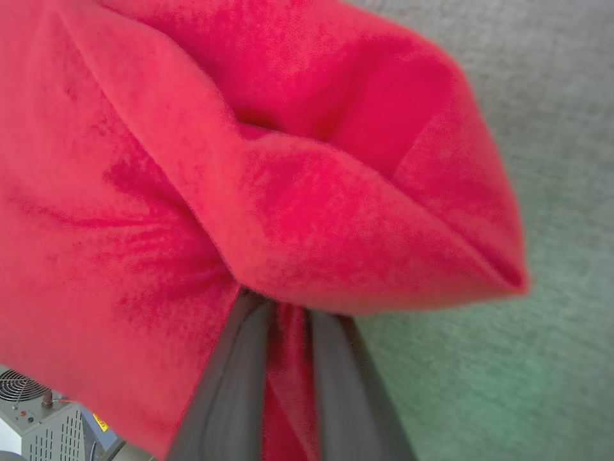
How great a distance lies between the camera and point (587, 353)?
2.92 inches

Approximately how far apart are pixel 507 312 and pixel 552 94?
0.050m

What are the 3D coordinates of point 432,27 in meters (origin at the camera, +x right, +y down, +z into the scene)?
(0.029, -0.047, 0.073)

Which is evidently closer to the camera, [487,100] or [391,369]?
[487,100]

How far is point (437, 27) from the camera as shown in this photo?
7.2 centimetres

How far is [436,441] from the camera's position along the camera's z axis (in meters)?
0.092

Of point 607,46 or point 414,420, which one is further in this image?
point 414,420

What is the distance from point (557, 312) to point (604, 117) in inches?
1.69

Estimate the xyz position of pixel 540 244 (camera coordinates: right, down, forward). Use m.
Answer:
(0.052, 0.003, 0.073)

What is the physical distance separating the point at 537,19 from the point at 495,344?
74 mm

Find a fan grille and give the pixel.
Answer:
(19, 388)

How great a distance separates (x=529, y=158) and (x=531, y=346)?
4.5 centimetres

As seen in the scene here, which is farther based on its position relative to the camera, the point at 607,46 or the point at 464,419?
the point at 464,419

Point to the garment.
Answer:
(132, 193)

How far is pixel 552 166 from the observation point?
6.9 cm

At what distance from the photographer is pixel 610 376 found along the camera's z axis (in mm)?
73

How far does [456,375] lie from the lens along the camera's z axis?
0.282ft

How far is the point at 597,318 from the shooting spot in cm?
7.2

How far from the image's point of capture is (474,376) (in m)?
0.084
